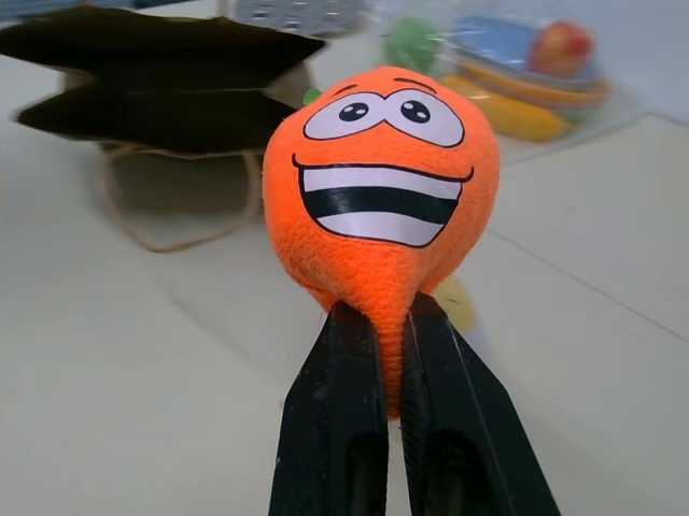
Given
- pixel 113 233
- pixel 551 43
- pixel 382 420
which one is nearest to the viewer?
pixel 382 420

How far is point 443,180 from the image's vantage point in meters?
0.095

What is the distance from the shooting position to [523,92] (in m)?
0.460

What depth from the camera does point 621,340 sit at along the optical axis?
10.99 inches

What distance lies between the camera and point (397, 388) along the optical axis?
7.8cm

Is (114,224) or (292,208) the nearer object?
(292,208)

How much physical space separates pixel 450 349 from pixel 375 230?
29 millimetres

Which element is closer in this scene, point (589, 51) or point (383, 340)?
point (383, 340)

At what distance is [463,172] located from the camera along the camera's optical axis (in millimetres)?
99

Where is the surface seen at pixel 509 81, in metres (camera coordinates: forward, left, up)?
(0.463, -0.188, 0.195)

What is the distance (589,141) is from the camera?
1.560 feet

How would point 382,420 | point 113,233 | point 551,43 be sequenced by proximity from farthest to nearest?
1. point 551,43
2. point 113,233
3. point 382,420

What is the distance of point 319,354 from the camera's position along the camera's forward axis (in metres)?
0.073

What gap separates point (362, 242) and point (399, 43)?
1.729 ft

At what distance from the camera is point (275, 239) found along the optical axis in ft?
0.334

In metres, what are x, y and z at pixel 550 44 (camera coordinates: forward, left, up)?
(0.490, -0.247, 0.250)

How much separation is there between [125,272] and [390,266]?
0.795ft

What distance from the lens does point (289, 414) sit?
0.209 feet

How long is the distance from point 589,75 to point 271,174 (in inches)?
21.13

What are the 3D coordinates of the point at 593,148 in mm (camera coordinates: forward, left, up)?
(465, -282, 121)

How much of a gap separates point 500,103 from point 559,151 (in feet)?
0.267

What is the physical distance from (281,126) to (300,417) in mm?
83

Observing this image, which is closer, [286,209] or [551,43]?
[286,209]
